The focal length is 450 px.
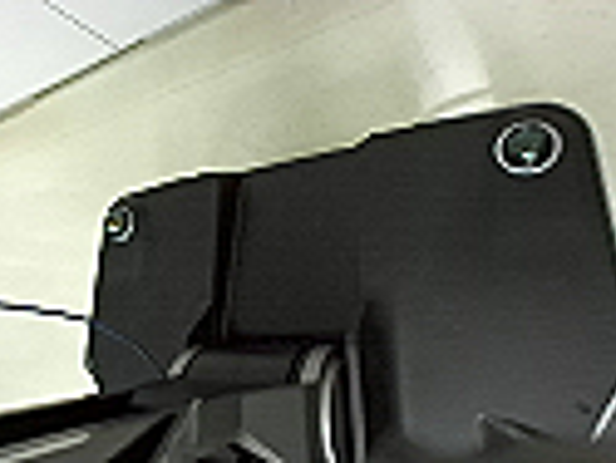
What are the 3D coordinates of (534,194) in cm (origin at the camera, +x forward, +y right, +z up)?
(43.1, 21.0, 3.4)

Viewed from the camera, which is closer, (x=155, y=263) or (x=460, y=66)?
(x=155, y=263)

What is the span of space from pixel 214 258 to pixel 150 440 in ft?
1.126

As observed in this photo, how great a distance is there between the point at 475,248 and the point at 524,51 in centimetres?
45.9

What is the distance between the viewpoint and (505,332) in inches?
16.50

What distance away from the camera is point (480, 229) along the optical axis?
1.452 feet

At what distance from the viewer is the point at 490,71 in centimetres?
75.1

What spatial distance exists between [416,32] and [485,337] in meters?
0.598

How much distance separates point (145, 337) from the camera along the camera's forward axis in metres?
0.587

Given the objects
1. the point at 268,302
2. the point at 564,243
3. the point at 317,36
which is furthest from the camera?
the point at 317,36

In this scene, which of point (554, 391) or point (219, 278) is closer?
point (554, 391)

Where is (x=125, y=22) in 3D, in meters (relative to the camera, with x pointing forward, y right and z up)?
(0.922, -0.389, 0.448)

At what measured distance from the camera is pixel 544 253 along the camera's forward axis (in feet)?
1.379

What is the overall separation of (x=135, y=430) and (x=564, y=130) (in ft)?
1.422

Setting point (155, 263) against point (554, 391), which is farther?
point (155, 263)

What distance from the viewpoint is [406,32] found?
816 mm

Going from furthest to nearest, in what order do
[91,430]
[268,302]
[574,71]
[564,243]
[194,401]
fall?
[574,71]
[268,302]
[564,243]
[194,401]
[91,430]

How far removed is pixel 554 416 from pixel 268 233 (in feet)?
1.181

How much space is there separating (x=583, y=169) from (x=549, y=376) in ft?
0.612

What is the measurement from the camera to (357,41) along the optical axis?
2.792ft

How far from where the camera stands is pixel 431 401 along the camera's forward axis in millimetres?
423

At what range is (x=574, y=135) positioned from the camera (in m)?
0.428

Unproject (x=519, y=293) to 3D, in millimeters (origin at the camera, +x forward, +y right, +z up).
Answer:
(422, 192, -56)
